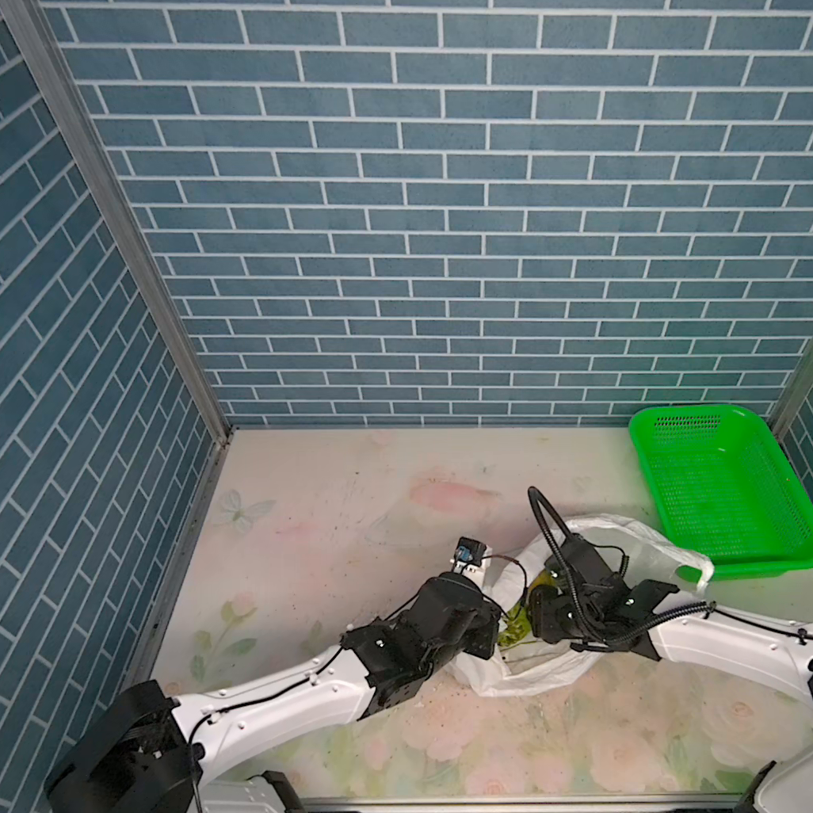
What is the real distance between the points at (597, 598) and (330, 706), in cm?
32.2
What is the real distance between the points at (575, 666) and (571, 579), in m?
0.170
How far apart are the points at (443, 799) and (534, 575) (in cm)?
33.6
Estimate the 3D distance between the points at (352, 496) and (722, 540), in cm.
69.5
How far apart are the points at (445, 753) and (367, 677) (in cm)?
32.9
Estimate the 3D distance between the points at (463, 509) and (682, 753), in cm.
54.0
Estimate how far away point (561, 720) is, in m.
0.858
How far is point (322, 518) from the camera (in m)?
1.098
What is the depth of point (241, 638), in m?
0.939
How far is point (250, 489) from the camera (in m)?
1.135
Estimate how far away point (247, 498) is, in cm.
112.3
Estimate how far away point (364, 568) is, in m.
1.025
